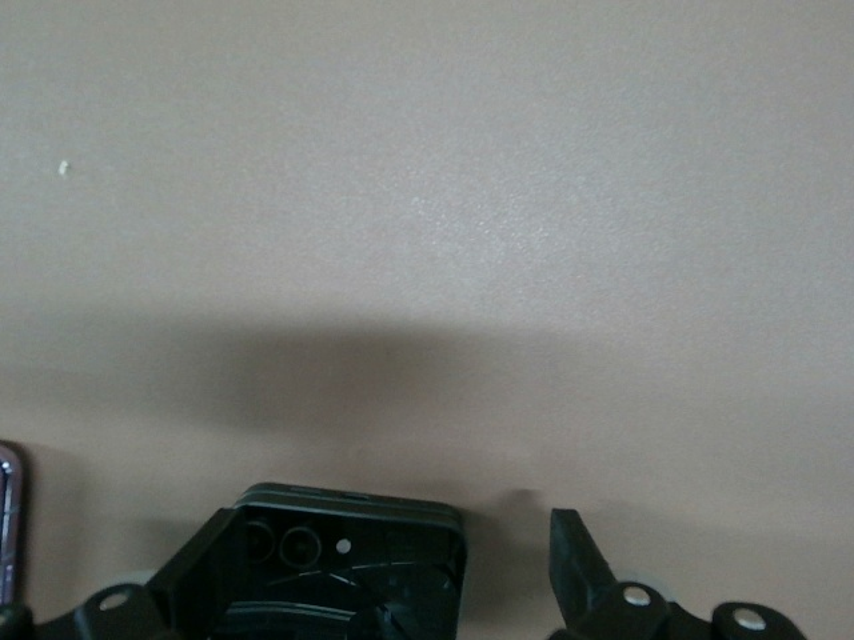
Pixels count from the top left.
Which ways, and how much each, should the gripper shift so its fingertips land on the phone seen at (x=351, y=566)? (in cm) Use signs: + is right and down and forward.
-1.2, 0.5, -1.7

